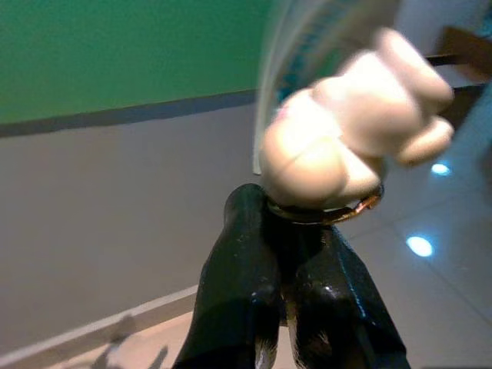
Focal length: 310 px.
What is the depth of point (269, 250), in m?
0.065
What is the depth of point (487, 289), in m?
0.889
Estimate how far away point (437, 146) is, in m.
0.066
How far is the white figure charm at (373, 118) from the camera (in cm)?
6.3
